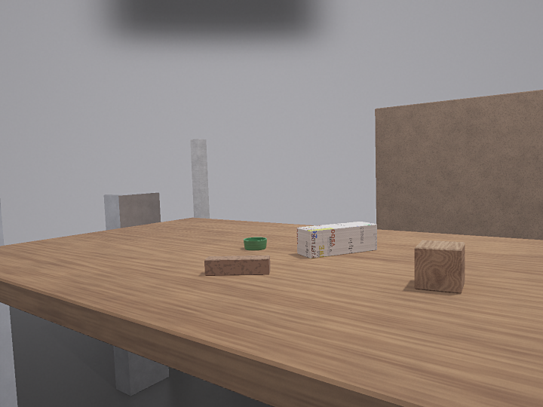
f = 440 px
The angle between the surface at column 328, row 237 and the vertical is 0 degrees.
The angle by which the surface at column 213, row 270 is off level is 90 degrees.
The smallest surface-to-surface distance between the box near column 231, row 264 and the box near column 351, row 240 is 8 cm.
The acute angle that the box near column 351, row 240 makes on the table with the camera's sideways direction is 24 degrees.
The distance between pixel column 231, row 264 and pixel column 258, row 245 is 14 cm.
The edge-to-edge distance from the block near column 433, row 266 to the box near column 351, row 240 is 15 cm.
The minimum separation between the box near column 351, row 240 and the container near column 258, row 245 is 6 cm.
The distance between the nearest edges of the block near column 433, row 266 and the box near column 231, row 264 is 16 cm.
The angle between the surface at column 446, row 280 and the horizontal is 90 degrees.
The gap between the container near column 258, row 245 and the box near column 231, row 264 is 12 cm.
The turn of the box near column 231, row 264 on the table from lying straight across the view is 4 degrees.
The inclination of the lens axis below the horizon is 5 degrees.
